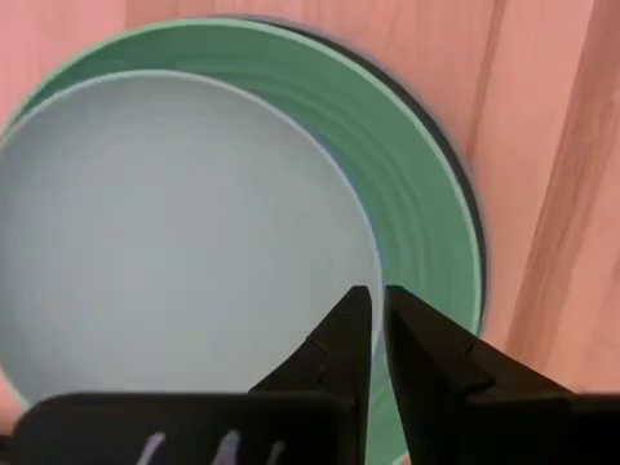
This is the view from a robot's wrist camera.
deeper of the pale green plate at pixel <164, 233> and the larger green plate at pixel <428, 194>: pale green plate
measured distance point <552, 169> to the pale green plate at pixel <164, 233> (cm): 21.0
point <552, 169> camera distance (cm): 21.6
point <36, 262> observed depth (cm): 21.9
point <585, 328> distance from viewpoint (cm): 23.1
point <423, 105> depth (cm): 21.7
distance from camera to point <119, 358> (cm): 23.5
